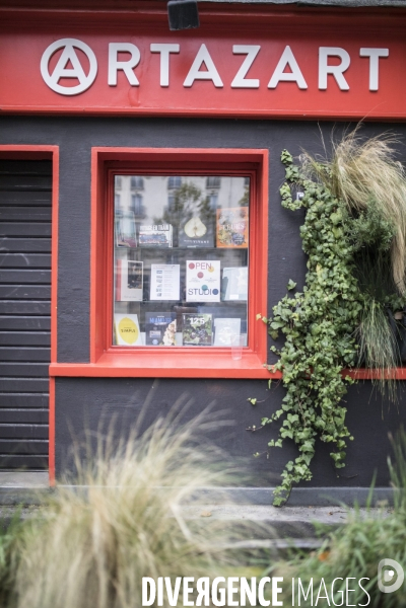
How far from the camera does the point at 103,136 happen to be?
4.93 metres

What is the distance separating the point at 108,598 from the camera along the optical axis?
8.31 feet

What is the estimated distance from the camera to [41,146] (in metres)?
4.93

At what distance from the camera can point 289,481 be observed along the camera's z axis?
4672 mm

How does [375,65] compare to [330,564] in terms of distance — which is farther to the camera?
[375,65]

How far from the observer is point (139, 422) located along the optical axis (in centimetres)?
482

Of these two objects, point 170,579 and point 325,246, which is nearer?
point 170,579

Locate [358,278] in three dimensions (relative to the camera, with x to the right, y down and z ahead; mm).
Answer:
(1467, -244, 4910)

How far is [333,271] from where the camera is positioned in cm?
466

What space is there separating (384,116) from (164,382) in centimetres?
325

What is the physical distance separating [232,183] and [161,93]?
1114 millimetres

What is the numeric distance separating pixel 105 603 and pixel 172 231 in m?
3.64

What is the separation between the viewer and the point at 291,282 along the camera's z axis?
487 centimetres

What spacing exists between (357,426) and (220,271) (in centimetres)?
202

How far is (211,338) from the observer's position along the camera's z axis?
17.6 ft

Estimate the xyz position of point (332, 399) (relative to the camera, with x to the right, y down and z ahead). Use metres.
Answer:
(1.16, 0.86, 4.67)

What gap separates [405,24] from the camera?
4.87 meters

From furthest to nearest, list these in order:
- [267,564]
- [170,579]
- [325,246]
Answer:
1. [325,246]
2. [267,564]
3. [170,579]

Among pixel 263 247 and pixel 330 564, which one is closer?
pixel 330 564

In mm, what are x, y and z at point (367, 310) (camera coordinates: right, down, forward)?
(1494, 60, 4723)

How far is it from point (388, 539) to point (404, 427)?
223 cm

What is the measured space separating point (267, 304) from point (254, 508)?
1870 mm

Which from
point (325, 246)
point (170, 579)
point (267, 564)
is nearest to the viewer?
point (170, 579)
